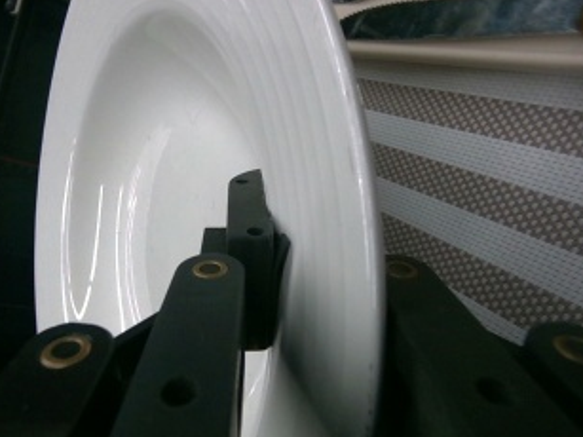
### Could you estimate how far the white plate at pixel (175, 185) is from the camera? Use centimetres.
18.0cm

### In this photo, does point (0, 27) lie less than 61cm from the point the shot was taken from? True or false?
false

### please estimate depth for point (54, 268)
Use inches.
8.1in

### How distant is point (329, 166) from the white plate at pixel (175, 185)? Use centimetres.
12.3cm

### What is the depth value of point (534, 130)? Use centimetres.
12.0cm

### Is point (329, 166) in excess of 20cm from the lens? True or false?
false

